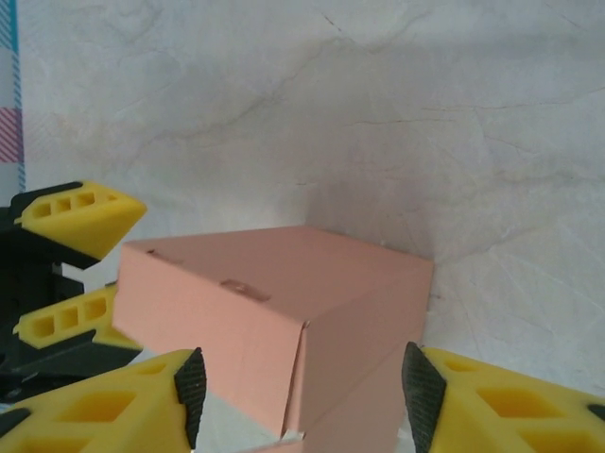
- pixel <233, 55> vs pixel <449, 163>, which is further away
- Pixel <233, 55>
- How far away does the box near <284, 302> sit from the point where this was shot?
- 0.127 m
